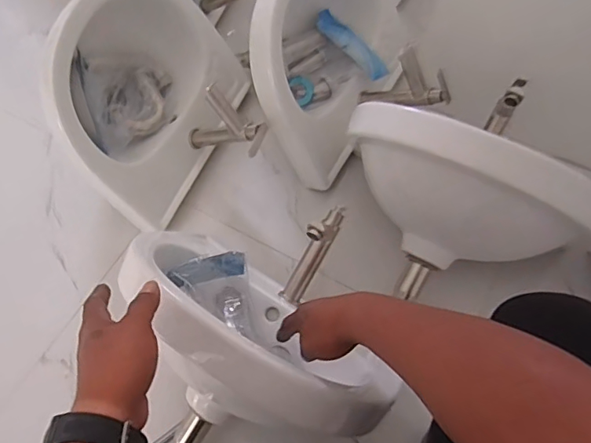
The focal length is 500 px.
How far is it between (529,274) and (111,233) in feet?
2.456

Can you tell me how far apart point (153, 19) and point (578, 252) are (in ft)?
2.845

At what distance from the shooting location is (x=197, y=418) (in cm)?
69.8

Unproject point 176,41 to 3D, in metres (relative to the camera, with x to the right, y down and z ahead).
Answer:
(-0.234, -0.350, 0.953)

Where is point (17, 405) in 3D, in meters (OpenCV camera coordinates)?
(-0.464, 0.308, 0.790)

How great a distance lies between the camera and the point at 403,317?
45.2 centimetres

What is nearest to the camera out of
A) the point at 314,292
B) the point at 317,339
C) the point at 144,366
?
the point at 144,366

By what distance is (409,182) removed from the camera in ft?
2.442

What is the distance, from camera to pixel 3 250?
0.914 m

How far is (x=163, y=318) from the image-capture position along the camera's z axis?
52.5 centimetres

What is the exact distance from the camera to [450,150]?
2.165ft

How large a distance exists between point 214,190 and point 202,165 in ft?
0.187

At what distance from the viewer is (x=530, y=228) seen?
0.729 m

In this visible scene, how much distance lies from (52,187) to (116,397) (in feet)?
2.439

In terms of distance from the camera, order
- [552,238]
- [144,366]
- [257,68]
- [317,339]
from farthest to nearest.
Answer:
[257,68]
[552,238]
[317,339]
[144,366]

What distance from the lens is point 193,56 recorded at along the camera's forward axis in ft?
3.213

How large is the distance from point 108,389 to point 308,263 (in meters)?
0.482

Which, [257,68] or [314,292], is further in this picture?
[314,292]

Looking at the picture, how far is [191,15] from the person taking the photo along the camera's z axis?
0.942 meters

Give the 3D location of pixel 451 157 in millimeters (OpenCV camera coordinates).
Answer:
(192, -81, 660)

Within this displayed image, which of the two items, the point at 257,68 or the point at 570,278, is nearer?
the point at 257,68

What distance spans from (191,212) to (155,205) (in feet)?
0.247

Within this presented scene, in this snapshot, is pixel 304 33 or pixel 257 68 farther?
pixel 304 33
